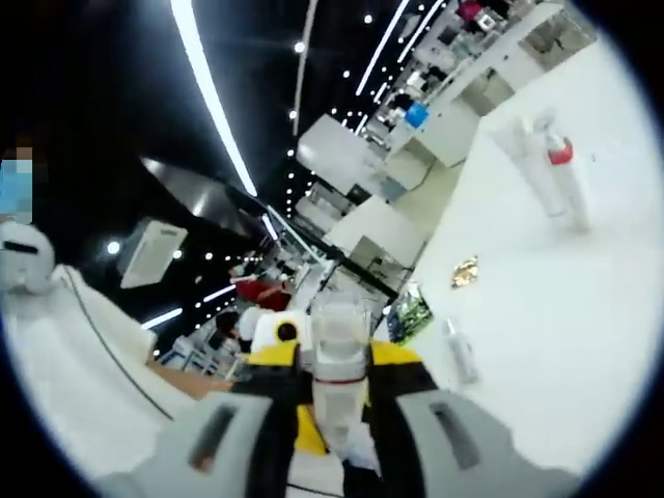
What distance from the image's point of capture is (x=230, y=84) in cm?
188.4

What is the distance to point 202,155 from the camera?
93.26 inches

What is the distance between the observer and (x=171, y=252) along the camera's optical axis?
2451 millimetres

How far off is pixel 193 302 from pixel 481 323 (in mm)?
5737

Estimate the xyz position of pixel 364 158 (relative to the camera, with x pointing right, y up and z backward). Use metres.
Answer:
(0.623, 1.735, -4.002)

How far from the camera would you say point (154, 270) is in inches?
86.34

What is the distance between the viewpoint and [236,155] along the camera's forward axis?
2.673 metres

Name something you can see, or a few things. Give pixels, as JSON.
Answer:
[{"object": "white tube", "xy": [550, 176]}, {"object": "clear tube", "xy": [462, 354]}]

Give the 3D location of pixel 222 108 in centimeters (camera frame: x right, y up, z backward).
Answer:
(-113.6, 142.0, -168.8)

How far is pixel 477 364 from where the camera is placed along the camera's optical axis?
8.55 inches

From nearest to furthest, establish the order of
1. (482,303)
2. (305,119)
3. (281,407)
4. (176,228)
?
(281,407) → (482,303) → (176,228) → (305,119)

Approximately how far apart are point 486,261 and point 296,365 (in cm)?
38.7

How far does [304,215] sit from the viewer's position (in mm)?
5288

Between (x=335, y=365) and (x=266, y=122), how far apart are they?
3948mm

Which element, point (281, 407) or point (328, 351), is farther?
point (328, 351)

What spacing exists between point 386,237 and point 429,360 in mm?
1787

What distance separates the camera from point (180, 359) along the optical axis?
13.386 feet

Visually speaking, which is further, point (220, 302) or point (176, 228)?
point (220, 302)
